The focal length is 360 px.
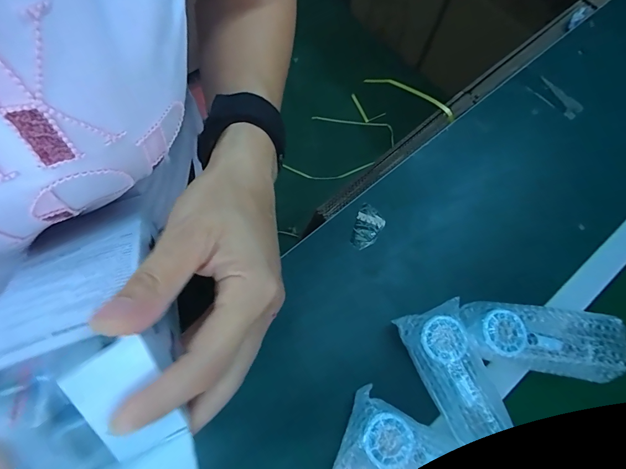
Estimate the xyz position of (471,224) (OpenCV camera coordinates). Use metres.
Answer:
(0.286, -0.018, 0.677)

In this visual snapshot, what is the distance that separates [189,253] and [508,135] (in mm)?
686

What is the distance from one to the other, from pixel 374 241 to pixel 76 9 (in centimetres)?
48.1

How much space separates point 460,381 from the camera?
1.390 ft

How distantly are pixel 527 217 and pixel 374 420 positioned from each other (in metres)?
0.478

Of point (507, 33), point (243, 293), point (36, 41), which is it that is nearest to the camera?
point (36, 41)

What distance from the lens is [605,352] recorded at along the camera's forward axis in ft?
1.526

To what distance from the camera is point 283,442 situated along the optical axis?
0.440 metres

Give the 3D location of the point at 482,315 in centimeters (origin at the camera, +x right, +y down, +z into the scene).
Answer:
(21.5, 10.4, 47.5)

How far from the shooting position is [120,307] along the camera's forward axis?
0.132 meters

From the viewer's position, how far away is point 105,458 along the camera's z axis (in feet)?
0.489

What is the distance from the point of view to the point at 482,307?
0.487 m

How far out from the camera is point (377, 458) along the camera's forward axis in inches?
15.76

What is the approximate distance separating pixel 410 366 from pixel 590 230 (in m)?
0.416

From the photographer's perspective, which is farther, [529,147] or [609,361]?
[529,147]

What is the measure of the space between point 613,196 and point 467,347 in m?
0.438

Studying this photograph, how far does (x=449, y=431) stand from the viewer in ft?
1.486

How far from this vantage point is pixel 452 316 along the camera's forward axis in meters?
0.470

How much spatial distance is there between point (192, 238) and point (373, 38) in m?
1.786

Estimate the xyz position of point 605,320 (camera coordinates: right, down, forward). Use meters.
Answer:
(0.366, 0.109, 0.478)

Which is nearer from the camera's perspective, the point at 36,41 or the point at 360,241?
the point at 36,41

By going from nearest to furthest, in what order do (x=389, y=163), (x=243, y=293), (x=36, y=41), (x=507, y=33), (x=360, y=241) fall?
(x=36, y=41), (x=243, y=293), (x=360, y=241), (x=389, y=163), (x=507, y=33)

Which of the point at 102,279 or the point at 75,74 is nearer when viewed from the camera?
the point at 75,74
